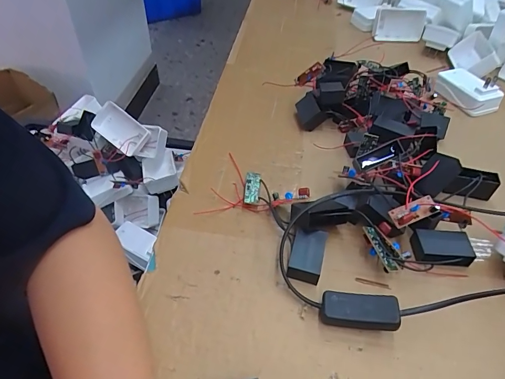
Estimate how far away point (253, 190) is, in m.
0.379
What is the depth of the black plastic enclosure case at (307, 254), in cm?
32.6
